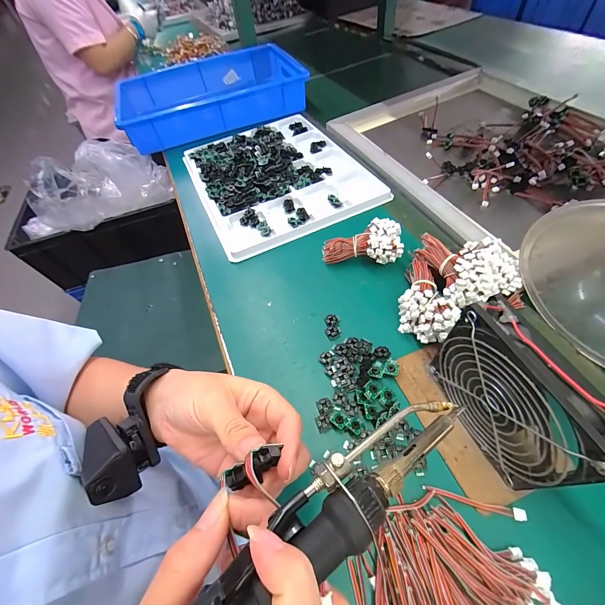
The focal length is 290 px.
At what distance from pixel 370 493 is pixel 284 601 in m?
0.05

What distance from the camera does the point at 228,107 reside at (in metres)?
0.62

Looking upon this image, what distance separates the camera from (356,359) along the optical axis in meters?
0.32

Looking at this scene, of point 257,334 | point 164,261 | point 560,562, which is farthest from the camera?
point 164,261

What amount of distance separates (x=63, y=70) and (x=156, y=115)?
2.685 ft

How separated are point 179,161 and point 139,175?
43.7cm

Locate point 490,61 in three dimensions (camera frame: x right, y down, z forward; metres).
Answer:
(0.583, -0.751, 0.901)

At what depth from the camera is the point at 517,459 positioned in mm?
238

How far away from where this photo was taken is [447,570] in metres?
0.21

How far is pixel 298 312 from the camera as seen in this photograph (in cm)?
36.9

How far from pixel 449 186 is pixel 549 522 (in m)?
0.47

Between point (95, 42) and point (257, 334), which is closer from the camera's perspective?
point (257, 334)

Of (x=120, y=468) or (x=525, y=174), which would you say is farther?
(x=525, y=174)

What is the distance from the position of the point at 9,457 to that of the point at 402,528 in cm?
27.5

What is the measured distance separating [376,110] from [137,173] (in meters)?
0.77

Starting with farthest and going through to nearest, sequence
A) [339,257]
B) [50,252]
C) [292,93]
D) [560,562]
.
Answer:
[50,252], [292,93], [339,257], [560,562]

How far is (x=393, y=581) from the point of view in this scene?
0.695 feet

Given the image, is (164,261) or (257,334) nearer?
(257,334)

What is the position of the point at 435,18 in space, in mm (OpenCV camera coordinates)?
(496, -1055, 1077)

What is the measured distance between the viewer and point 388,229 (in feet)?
1.24

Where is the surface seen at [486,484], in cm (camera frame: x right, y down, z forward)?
(15.7, 15.5, 24.7)

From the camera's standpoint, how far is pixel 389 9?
913mm

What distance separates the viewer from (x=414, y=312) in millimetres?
313
